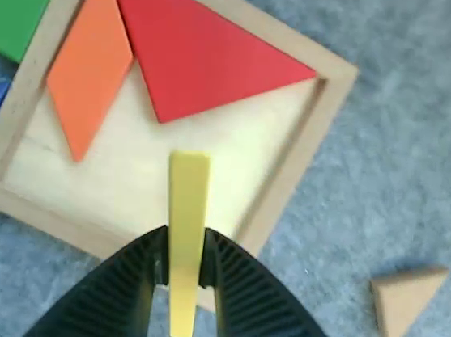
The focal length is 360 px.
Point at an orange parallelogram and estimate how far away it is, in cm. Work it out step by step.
Location: (90, 77)
Edges: (59, 52), (121, 83)
Size in the image = sqrt((121 - 59)^2 + (83 - 52)^2) = 69 px
Real size: about 2.6 cm
Distance from the camera = focal length * real size / size in the image = 360 * 2.6 / 69 = 13.6 cm
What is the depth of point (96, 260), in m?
0.165
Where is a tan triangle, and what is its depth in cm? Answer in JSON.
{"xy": [403, 298], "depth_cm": 16.9}
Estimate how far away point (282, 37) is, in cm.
14.9
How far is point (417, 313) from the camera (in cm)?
17.1
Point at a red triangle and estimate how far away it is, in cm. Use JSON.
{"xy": [200, 56], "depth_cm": 14.7}
